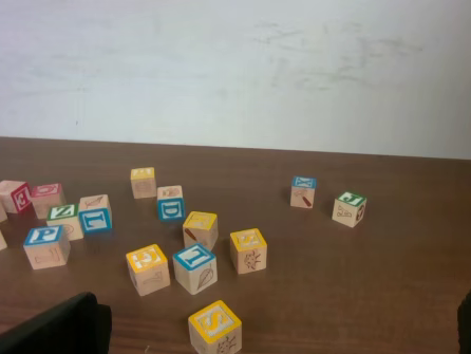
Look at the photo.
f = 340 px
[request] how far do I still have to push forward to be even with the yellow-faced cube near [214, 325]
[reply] About 4.6 inches, forward only.
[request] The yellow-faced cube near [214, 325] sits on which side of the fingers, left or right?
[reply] Left, as far as I can tell.
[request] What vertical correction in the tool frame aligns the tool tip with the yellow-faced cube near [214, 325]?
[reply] That's 5.0 inches down, gripper frame.
